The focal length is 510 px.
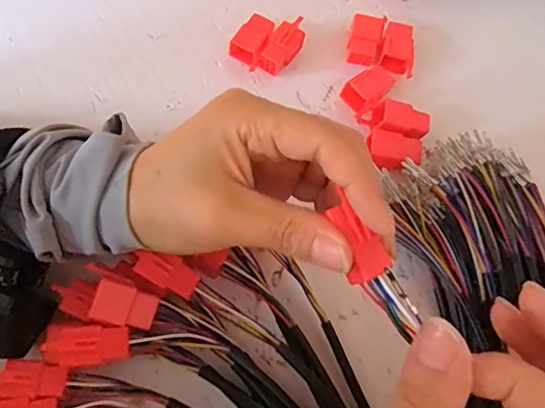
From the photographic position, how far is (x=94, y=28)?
33.0 centimetres

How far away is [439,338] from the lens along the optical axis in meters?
0.183

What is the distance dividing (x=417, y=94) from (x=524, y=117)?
0.074 m

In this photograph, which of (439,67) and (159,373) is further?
(439,67)

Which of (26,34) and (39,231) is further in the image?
(26,34)

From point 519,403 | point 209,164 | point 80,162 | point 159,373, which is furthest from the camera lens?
point 159,373

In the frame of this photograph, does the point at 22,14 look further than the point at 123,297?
Yes

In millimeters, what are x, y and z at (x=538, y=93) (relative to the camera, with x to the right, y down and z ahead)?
(177, -75, 351)

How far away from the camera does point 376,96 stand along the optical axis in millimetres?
317

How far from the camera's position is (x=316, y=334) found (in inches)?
11.19

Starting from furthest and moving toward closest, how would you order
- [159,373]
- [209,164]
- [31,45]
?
[31,45]
[159,373]
[209,164]

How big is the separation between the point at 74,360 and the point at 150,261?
0.054m

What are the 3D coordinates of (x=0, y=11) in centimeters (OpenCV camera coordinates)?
(-18.7, -13.2, 32.7)

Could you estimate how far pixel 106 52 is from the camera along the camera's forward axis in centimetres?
32.6

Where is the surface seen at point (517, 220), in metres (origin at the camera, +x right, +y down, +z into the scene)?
(0.129, 0.007, 0.287)

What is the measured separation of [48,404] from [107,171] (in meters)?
0.110

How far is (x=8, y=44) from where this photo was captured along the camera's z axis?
1.052 feet

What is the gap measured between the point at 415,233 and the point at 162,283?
0.141 metres

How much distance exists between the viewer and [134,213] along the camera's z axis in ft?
0.705

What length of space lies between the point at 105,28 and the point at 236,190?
19.7 centimetres

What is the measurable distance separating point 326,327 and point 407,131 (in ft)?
0.402

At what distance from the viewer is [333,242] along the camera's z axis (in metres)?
0.198

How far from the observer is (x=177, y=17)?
33.9 centimetres
